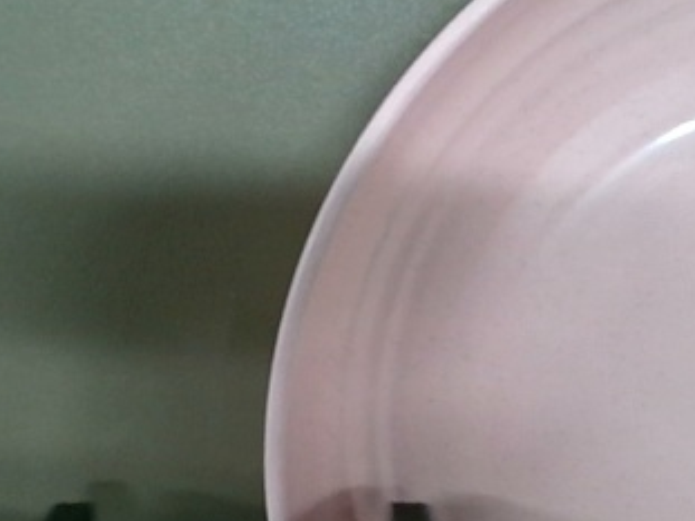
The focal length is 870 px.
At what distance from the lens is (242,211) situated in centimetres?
15.4

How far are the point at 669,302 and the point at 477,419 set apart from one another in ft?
0.129

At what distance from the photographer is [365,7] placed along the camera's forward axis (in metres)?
0.148

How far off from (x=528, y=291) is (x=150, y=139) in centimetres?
7.1

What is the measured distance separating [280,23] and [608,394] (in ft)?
0.287

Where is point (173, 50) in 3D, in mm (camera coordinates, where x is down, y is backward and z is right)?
(-37, -148, -30)

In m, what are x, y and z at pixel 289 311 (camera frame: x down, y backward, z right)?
(0.008, -0.142, -0.010)

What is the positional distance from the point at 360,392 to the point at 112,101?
0.219ft

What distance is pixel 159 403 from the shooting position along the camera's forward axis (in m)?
0.160

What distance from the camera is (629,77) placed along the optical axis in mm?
146

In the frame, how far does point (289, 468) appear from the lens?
147 millimetres

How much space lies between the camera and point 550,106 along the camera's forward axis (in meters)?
0.146

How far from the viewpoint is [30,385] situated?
0.158m

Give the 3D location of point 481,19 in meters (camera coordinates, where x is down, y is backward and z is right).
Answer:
(-0.038, -0.136, 0.021)

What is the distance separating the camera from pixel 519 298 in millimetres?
154

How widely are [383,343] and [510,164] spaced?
0.037m

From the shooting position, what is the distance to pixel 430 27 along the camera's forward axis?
15.0 centimetres

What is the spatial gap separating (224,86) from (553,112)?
56 mm
